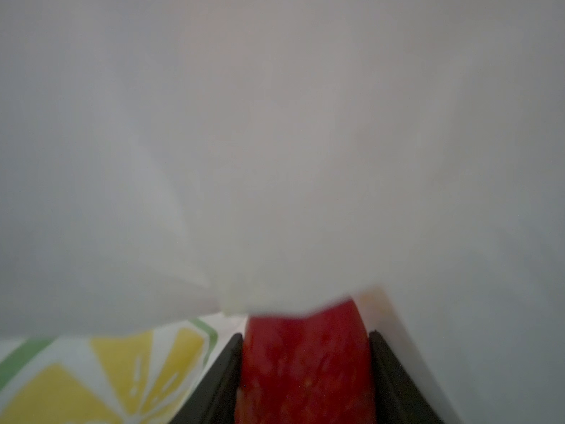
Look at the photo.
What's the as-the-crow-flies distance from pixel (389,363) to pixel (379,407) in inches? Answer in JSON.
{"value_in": 0.5}
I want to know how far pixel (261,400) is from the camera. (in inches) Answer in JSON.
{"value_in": 2.8}
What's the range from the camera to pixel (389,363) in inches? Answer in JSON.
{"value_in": 3.0}
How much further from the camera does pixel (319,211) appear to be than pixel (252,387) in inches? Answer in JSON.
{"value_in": 2.9}
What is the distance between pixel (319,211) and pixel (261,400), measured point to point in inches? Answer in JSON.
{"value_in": 3.7}
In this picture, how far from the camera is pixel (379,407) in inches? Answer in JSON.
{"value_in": 2.9}
